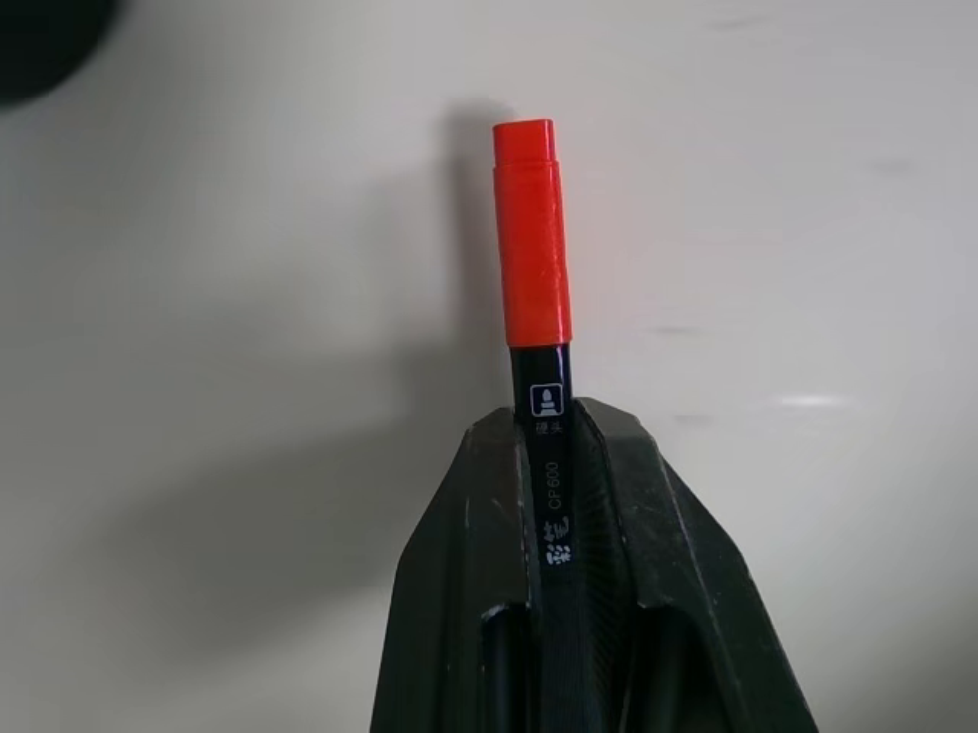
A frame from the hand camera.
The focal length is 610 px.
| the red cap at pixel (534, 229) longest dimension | 3.4 cm |
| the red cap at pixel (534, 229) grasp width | 1.0 cm |
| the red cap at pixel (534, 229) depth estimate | 9.3 cm |
